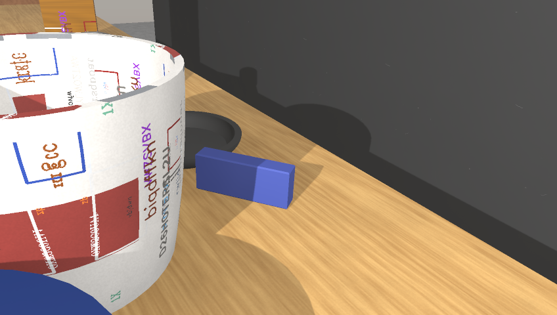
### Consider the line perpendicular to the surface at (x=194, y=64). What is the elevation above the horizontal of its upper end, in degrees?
0

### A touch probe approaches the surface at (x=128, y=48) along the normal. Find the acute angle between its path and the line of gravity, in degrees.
89

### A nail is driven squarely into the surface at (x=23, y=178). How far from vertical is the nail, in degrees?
87

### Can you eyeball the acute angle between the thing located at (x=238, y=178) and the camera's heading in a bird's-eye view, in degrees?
73

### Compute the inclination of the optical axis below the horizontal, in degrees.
27

